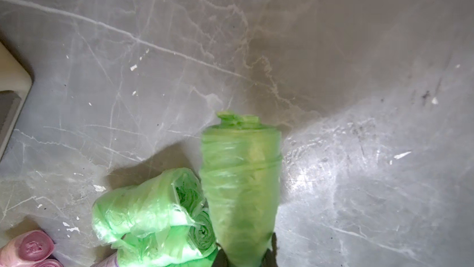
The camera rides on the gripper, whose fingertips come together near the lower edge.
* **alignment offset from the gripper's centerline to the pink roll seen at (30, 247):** 28.0 cm left and 13.4 cm down.
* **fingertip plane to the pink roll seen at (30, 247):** 10.9 cm.
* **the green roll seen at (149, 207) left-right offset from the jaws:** 6.8 cm left.
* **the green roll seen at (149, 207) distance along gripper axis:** 4.7 cm.
